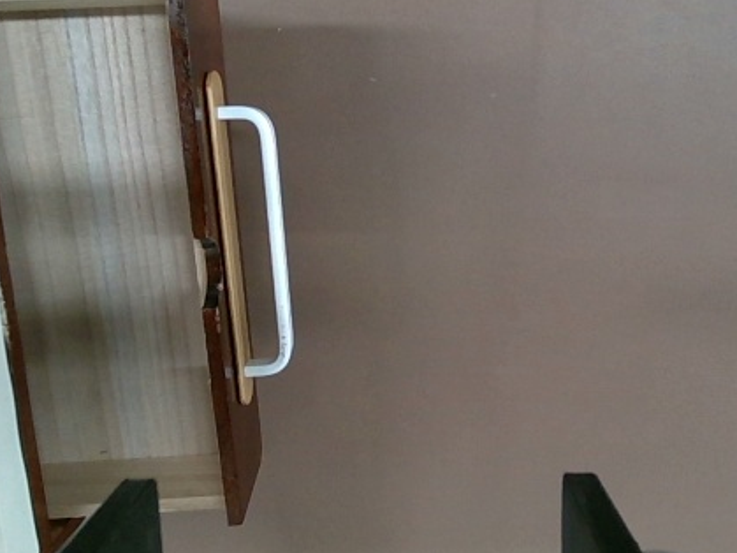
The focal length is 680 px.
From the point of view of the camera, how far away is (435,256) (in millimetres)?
571

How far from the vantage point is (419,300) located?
0.584 meters

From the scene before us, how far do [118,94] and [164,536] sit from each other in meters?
0.449

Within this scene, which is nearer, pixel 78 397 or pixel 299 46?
pixel 78 397

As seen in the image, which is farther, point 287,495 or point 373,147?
point 287,495

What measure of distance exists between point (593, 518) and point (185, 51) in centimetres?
31.7

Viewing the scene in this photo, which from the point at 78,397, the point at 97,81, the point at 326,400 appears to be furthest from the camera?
the point at 326,400

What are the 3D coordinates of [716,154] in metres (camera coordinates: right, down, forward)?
(0.283, -0.099, 0.533)

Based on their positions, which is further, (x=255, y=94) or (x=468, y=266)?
(x=468, y=266)

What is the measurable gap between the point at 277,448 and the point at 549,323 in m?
0.269

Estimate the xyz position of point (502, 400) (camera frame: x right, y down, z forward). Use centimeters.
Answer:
(12.0, 11.0, 60.9)

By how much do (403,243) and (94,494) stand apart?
288 mm

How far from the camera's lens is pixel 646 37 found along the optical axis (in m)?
0.508

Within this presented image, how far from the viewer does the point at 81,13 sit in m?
0.376

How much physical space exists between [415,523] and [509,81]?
1.346ft

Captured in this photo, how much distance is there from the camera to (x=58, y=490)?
0.455 metres

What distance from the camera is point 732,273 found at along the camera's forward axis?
1.847 ft

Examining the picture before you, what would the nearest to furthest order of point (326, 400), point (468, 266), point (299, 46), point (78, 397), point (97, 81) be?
point (97, 81)
point (78, 397)
point (299, 46)
point (468, 266)
point (326, 400)

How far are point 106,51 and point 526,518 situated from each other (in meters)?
0.529

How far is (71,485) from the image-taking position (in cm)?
46.0

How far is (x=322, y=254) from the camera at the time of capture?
576mm

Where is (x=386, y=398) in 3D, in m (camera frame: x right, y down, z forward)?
(0.016, 0.108, 0.614)

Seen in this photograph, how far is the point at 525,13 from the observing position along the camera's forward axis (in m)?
0.508
